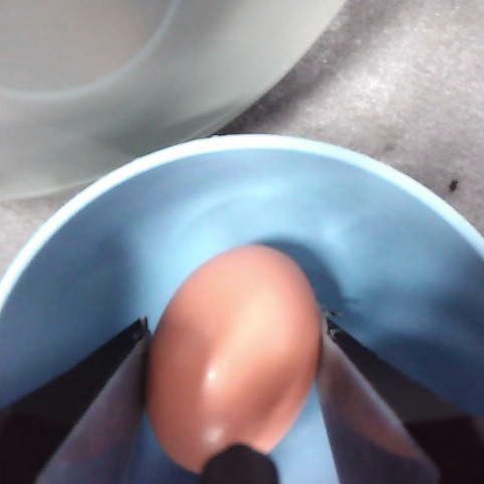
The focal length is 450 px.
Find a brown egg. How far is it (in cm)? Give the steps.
Position in the image: (237, 340)
Opposite edges: (158, 326), (307, 392)
Apparent size = √((307 - 158)² + (392 - 326)²) = 163 px
Physical size ≈ 4.0 cm
Distance from the camera = focal length × physical size / apparent size = 450 × 4.0 / 163 = 11.0 cm
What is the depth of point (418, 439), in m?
0.075
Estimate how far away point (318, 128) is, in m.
0.156
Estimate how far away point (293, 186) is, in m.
0.110
